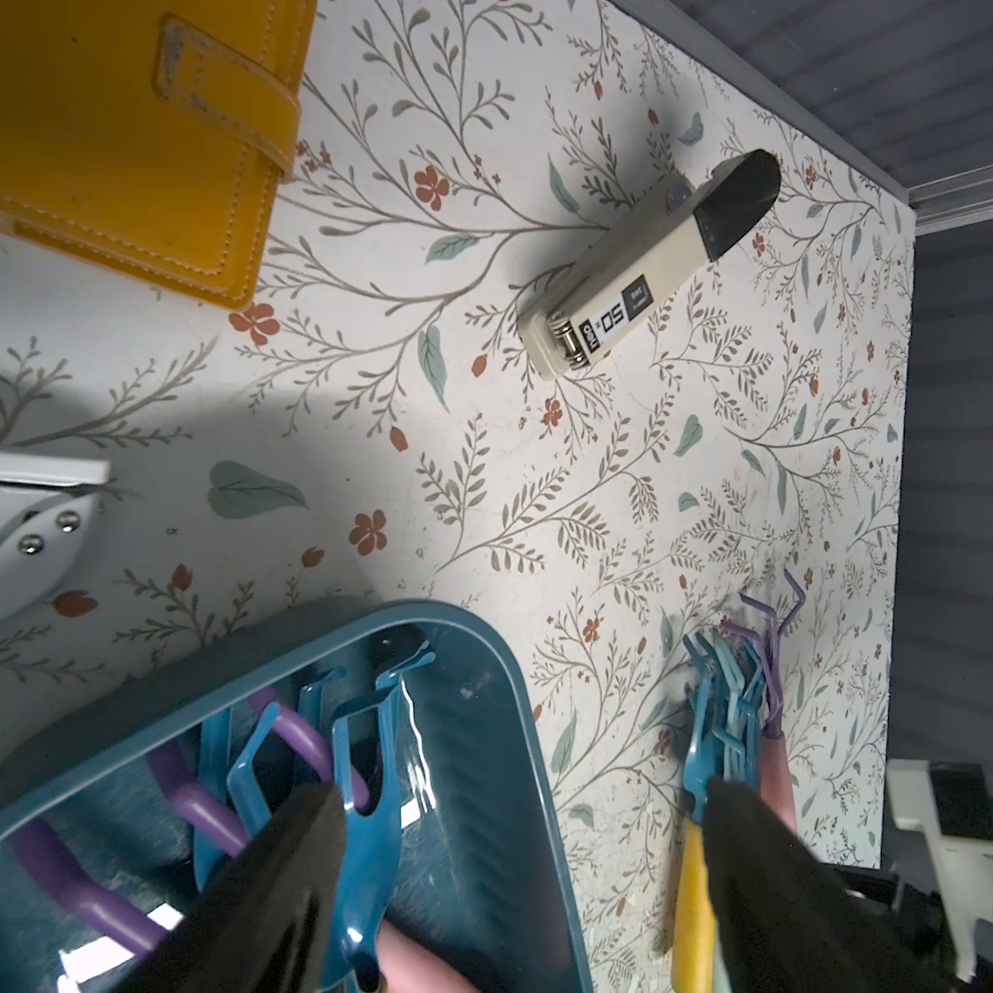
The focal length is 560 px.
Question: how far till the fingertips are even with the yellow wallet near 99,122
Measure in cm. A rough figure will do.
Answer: About 10 centimetres.

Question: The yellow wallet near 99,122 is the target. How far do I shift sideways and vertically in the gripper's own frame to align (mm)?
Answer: 105 millimetres to the left, 104 millimetres up.

